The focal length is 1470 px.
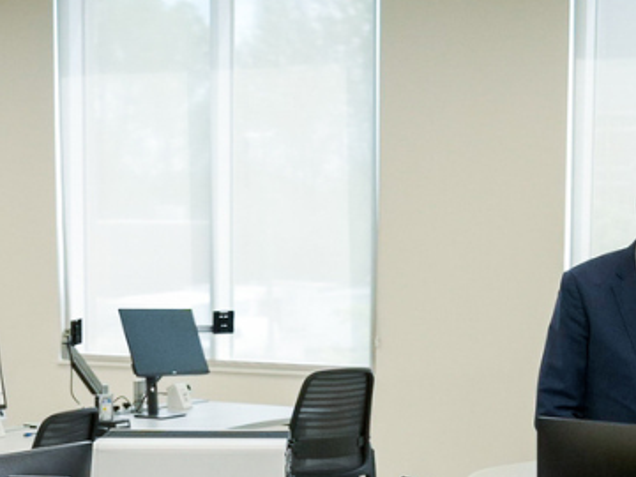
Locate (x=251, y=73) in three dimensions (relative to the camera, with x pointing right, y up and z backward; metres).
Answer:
(-0.36, 0.89, -7.98)

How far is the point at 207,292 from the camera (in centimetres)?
826

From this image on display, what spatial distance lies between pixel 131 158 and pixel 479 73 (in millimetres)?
2214

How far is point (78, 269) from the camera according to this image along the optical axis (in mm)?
8600

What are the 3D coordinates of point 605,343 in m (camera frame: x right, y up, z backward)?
(0.60, -0.22, -3.05)

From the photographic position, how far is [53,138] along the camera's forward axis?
8.53 meters

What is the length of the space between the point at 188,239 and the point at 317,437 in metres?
2.90

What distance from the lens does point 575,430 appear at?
2.50 m

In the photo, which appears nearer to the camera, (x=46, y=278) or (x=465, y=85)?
(x=465, y=85)

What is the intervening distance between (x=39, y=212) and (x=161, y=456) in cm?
647

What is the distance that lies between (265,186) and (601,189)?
1879 mm

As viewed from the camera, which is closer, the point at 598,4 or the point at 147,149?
the point at 598,4

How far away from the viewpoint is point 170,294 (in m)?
8.36

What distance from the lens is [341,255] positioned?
7.81 metres

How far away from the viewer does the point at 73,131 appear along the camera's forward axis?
856 centimetres

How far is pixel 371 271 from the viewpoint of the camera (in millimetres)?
7729

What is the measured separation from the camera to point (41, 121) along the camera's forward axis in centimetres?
853

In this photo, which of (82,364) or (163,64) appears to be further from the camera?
(163,64)

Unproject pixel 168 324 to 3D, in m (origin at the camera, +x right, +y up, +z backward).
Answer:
(-0.65, -0.38, -6.43)

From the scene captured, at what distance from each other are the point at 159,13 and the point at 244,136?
0.87 meters

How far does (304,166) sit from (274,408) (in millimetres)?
1665
